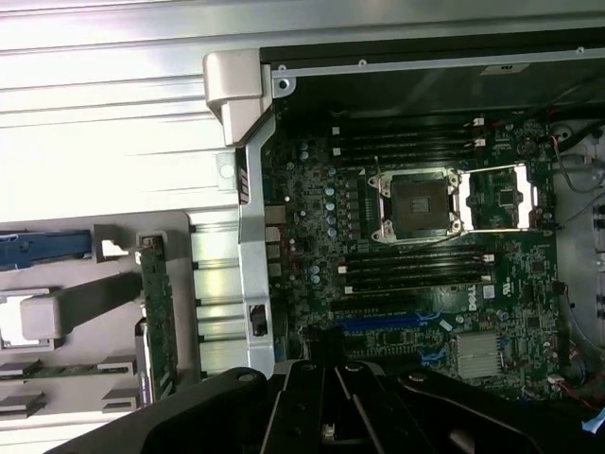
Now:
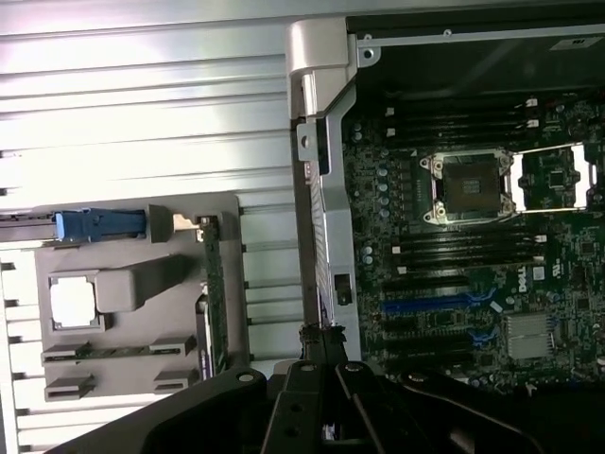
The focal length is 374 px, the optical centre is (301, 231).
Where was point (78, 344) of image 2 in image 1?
[29, 362]
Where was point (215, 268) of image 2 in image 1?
[158, 288]
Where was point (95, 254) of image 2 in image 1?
[47, 273]
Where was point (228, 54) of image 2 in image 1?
[178, 72]
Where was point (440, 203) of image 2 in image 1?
[388, 222]
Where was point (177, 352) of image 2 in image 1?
[124, 371]
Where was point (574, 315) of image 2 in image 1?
[524, 333]
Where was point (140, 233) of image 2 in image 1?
[86, 253]
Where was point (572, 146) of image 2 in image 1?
[515, 166]
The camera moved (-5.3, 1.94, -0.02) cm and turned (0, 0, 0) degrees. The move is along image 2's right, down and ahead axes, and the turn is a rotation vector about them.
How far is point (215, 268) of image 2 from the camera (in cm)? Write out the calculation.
In image 1: (158, 288)
Lens distortion: small
Without the rotation = (158, 288) rotated by (0, 0, 0) degrees = (158, 288)
Parallax in x = 158 - 215 = -57 px
Pixels from centre = 158 - 301 = -143 px
Depth = (focal length * move right - pixels from centre * move ahead) / parallax = (374 * (-5.3) - (-143) * (-0.02)) / (-57) = (-1982.2 - 2.86) / (-57) = -1985.06 / (-57) = 34.8 cm
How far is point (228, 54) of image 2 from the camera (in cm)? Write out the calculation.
In image 1: (178, 72)
Lens distortion: small
Without the rotation = (178, 72) rotated by (0, 0, 0) degrees = (178, 72)
Parallax in x = 178 - 228 = -50 px
Pixels from centre = 178 - 301 = -123 px
Depth = (focal length * move right - pixels from centre * move ahead) / parallax = (374 * (-5.3) - (-123) * (-0.02)) / (-50) = (-1982.2 - 2.46) / (-50) = -1984.66 / (-50) = 39.7 cm
